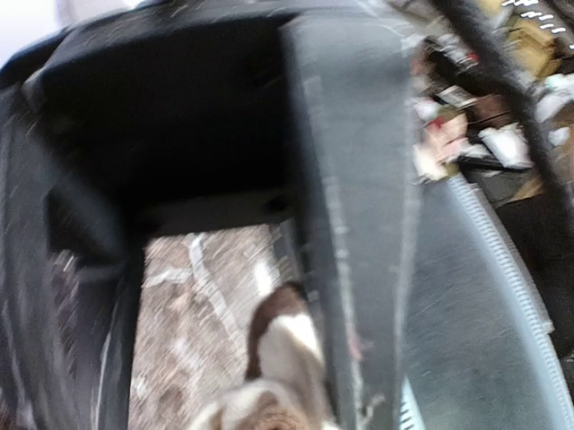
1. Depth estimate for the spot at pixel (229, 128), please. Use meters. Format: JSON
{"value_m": 0.067}
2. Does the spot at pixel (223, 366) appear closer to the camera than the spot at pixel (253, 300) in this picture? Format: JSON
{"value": true}
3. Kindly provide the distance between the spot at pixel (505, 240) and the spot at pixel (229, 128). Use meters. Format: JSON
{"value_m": 0.697}
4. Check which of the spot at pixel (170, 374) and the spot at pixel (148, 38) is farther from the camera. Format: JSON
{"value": "spot at pixel (170, 374)"}
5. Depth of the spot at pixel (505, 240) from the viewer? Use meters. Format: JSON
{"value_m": 0.544}
